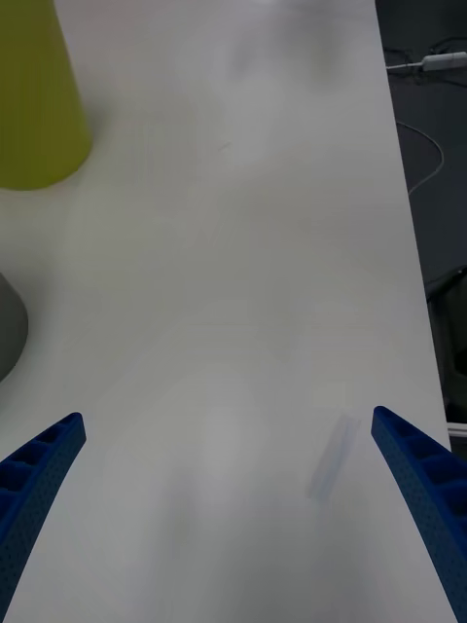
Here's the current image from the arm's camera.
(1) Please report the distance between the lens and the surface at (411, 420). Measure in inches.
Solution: Around 14.4 in.
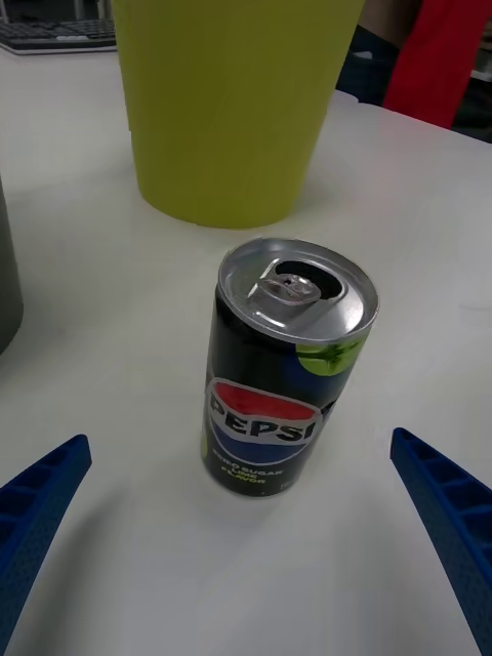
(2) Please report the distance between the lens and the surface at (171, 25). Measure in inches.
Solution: Around 9.6 in.
